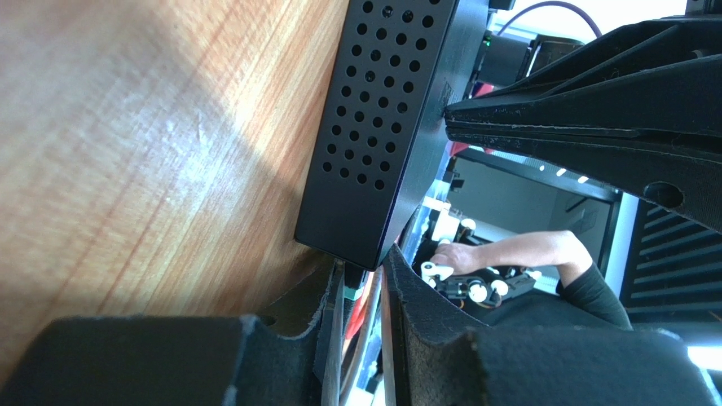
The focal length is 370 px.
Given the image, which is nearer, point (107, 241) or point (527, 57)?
point (107, 241)

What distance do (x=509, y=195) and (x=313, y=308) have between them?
497.3 cm

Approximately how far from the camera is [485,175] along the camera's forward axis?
15.737 feet

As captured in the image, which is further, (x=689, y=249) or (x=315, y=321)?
(x=689, y=249)

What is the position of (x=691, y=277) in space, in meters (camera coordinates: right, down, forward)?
(2.574, 0.559, 2.865)

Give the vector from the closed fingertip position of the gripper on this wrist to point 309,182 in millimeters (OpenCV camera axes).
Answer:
(-15, -25, -50)

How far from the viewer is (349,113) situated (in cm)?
9.2

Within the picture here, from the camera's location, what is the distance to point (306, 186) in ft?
0.33

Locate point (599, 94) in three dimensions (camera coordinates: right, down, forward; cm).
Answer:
(6.9, -3.3, 10.7)

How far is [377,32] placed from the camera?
87 millimetres

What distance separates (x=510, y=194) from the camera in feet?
15.38

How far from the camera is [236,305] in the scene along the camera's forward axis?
85 mm

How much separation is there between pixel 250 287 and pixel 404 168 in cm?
4.8

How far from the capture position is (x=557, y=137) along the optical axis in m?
0.12

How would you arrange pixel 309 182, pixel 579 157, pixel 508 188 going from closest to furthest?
1. pixel 309 182
2. pixel 579 157
3. pixel 508 188

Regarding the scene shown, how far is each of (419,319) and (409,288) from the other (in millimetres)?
20

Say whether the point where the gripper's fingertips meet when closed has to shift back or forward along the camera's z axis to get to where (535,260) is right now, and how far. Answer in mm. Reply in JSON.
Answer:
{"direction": "forward", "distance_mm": 867}

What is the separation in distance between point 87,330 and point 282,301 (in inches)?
2.17

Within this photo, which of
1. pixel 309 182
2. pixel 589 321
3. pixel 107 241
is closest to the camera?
pixel 107 241

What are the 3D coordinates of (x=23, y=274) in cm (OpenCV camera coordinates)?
(-3.5, 0.7, 3.7)

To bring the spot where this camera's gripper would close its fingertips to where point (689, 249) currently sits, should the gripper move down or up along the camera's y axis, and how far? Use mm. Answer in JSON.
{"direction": "down", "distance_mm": 335}

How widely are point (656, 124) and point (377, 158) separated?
0.08 m

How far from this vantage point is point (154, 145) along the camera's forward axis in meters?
0.05

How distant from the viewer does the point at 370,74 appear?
0.298ft

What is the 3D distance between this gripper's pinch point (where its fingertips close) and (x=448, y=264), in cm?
90.9

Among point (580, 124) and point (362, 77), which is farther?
point (580, 124)

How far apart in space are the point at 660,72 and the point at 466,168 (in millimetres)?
4964
